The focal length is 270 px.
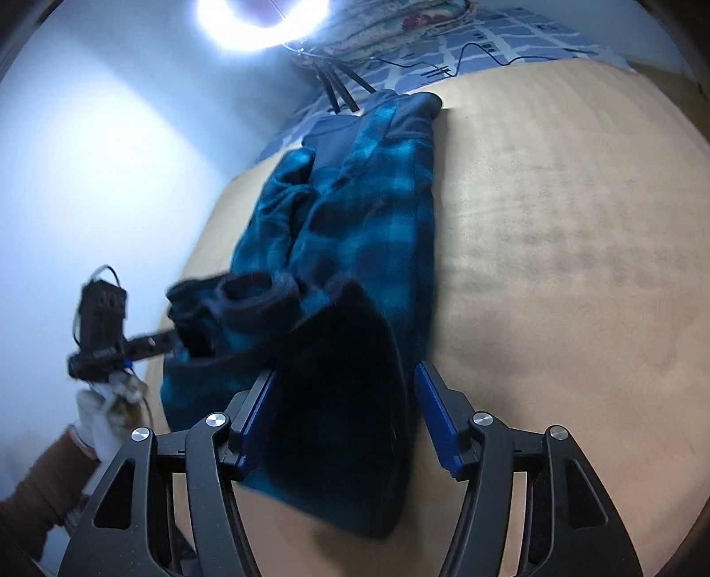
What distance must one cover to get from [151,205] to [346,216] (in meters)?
0.558

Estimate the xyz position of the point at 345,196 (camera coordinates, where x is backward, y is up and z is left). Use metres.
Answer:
(-0.244, 0.084, 0.008)

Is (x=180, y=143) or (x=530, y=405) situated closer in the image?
(x=530, y=405)

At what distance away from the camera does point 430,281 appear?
7.69 inches

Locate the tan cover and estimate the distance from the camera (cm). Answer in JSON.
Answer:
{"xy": [554, 266], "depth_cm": 14.8}

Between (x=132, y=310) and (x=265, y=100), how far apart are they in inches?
31.38

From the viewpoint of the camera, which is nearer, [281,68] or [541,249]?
[541,249]

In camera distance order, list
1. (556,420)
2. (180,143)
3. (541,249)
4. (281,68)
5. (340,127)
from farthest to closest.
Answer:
(281,68) > (180,143) > (340,127) > (541,249) > (556,420)

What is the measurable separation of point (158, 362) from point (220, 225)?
0.320 m

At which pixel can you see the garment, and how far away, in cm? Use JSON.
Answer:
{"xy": [367, 213], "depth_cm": 22.6}

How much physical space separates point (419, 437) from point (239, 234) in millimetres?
431

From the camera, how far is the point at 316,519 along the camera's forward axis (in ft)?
0.489

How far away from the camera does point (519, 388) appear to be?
0.424 ft

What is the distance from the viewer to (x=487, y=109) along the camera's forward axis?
26.0 cm

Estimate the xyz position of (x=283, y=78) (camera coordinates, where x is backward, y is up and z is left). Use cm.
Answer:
(-84.3, 83.3, 27.2)

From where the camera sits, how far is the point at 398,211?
21.4cm

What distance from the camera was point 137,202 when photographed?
18.61 inches

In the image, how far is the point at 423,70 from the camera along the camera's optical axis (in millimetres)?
460

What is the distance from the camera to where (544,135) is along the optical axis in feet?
0.647

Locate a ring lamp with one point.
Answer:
(262,13)
